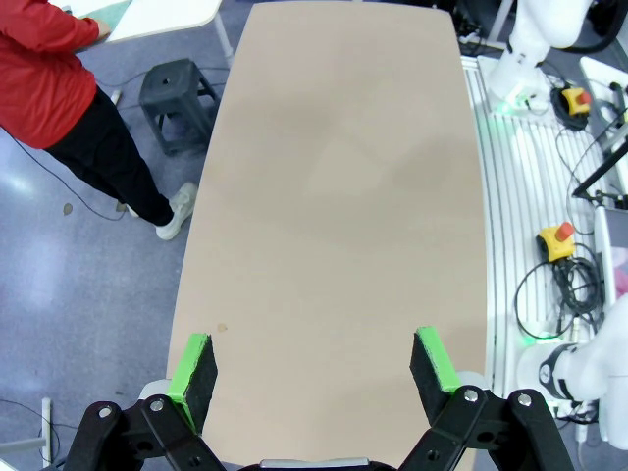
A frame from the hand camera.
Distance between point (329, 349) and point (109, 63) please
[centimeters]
265.8 cm.
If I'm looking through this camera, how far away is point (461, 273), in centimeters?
64.2 cm.
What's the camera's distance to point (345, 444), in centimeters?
56.4 cm.
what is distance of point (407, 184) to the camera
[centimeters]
70.3 cm.
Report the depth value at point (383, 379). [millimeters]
597 mm.
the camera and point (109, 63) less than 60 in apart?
No.
